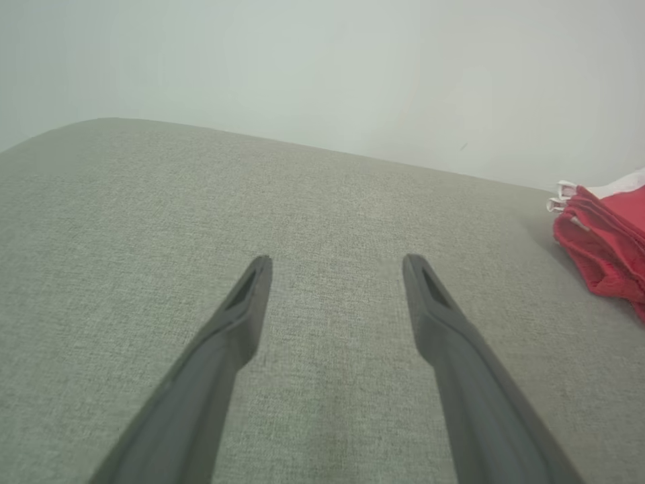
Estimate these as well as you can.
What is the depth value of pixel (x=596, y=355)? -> I'd estimate 20 centimeters.
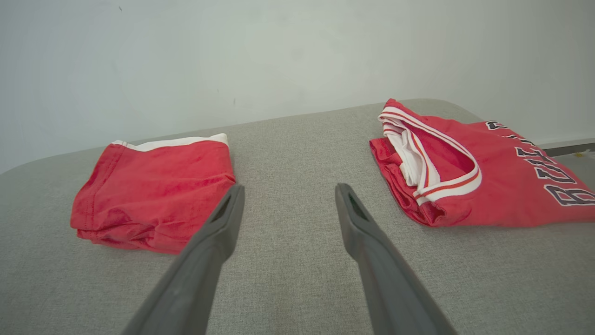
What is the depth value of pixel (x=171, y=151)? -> I'd estimate 30 centimeters.
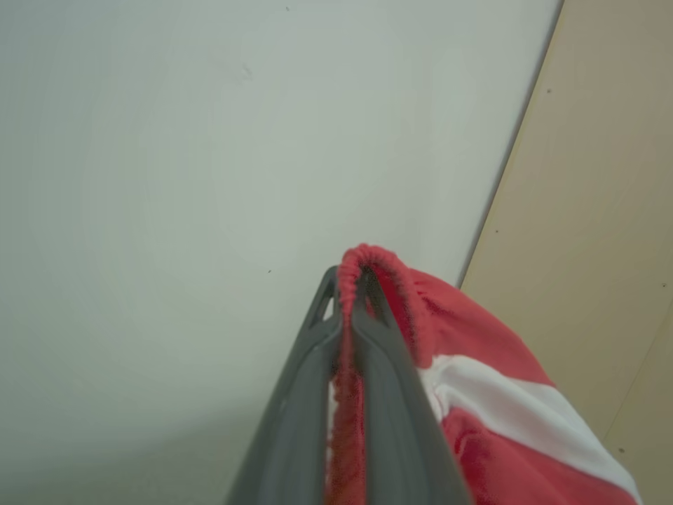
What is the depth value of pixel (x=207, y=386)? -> I'd estimate 62 centimeters.
